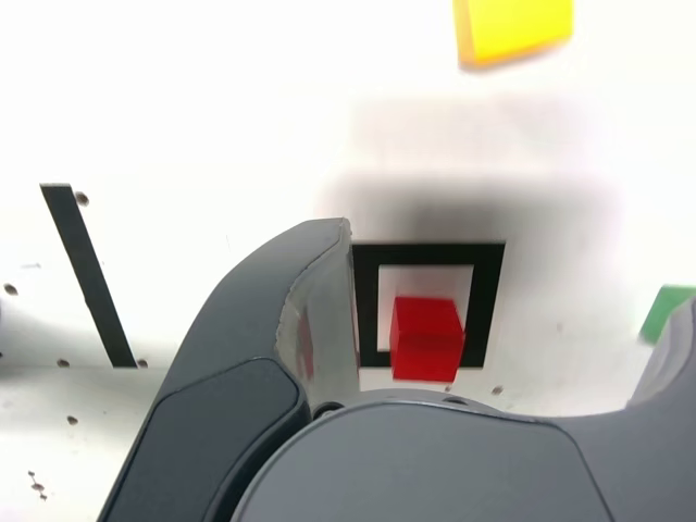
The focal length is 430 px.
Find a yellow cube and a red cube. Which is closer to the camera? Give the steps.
Yellow cube: pixel (496, 29), depth ≈ 17.5 cm
Red cube: pixel (426, 336), depth ≈ 25.3 cm
Depths: 17.5 < 25.3
Closer: yellow cube
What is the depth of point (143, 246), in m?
0.278
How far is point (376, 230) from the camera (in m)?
0.267
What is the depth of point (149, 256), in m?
0.281
